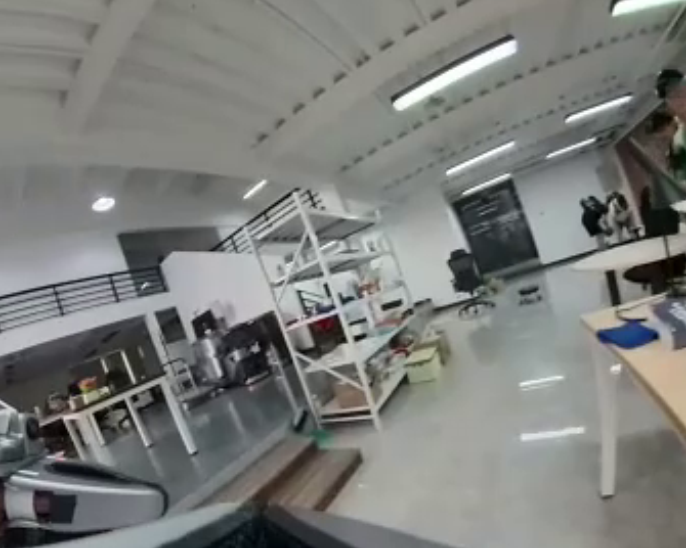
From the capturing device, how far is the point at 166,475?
1707 mm

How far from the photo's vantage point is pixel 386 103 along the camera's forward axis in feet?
11.165

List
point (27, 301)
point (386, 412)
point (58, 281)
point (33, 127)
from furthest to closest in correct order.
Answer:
1. point (58, 281)
2. point (27, 301)
3. point (386, 412)
4. point (33, 127)

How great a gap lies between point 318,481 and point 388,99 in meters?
3.586

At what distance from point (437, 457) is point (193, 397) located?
3913 mm

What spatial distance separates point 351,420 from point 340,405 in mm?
217

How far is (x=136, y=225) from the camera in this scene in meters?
6.658

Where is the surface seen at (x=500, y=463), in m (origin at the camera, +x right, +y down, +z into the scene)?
(0.873, 0.917, 1.414)

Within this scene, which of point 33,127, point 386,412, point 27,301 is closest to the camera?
point 33,127

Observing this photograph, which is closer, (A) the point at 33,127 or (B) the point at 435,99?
(A) the point at 33,127

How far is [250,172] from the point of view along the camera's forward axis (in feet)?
10.213

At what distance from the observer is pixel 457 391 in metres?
2.558

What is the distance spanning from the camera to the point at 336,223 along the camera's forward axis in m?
3.192

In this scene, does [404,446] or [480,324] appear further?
[480,324]

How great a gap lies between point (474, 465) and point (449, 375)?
1584mm

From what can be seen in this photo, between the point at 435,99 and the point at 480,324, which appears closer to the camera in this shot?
the point at 435,99

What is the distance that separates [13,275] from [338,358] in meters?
6.544

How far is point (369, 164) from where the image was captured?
15.839 feet

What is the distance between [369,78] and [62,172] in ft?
17.739

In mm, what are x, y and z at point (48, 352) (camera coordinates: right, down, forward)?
(-6100, 1354, 4515)

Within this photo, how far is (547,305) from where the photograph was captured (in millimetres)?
4361

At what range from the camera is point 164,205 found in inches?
291.18

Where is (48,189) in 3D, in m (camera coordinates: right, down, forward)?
(-5.322, -1.987, 4.323)
